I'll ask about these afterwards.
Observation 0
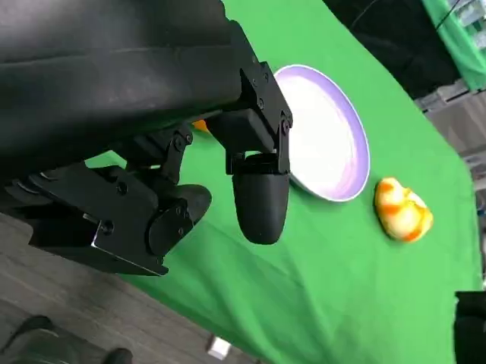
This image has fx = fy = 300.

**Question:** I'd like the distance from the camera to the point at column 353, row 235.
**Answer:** 16.2 inches

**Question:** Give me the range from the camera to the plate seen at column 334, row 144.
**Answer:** 17.5 inches

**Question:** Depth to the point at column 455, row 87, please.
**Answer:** 43.8 inches

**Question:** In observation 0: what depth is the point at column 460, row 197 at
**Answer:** 27.4 inches

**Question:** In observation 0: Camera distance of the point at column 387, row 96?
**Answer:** 25.0 inches

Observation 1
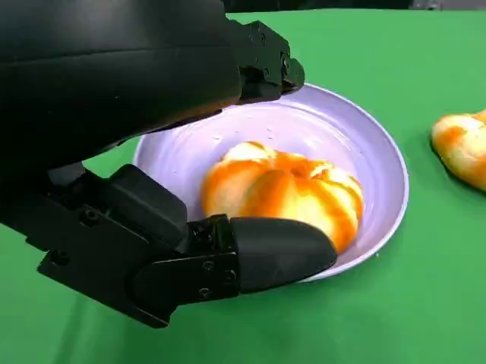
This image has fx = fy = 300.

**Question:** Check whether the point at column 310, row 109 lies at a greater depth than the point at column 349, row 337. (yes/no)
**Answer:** Yes

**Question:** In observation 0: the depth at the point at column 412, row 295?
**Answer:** 17.7 inches

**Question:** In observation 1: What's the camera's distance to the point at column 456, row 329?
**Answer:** 6.6 inches

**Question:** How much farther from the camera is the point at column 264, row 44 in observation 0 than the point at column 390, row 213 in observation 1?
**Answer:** 9.4 inches

